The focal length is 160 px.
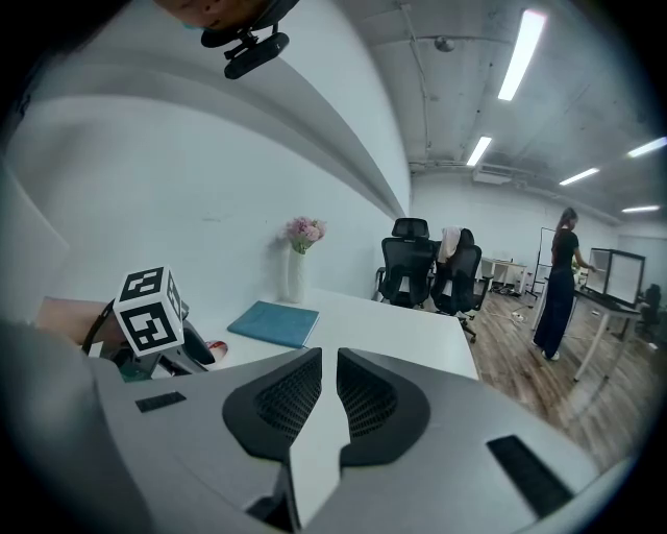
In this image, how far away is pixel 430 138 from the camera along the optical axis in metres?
2.386

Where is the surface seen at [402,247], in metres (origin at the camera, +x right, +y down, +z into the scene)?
(0.695, -0.211, 1.409)

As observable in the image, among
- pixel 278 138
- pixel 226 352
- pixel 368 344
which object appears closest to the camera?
pixel 226 352

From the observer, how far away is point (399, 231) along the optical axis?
1.367 m

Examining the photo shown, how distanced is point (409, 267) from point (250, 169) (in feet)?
4.926

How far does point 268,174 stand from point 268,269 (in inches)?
12.55

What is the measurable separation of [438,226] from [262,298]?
514.0 cm

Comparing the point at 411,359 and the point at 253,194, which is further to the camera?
the point at 253,194

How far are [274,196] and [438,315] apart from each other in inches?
27.35

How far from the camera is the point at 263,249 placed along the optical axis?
494mm

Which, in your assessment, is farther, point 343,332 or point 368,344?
point 343,332

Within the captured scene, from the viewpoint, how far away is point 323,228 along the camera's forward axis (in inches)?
19.22

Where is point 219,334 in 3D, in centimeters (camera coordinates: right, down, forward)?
(-28.2, 16.5, 33.9)

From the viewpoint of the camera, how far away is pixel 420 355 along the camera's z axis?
0.300 m

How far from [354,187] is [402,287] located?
1.043 m

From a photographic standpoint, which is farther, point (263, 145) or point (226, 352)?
point (263, 145)

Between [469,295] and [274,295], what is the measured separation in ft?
5.617

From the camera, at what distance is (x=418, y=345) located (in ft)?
1.091

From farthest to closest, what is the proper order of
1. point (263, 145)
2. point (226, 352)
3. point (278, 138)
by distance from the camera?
1. point (278, 138)
2. point (263, 145)
3. point (226, 352)

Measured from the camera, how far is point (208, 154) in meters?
0.282

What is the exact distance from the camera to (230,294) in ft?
1.363

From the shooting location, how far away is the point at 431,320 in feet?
1.453

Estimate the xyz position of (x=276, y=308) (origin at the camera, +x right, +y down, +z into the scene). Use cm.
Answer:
(-16.7, 12.1, 47.8)
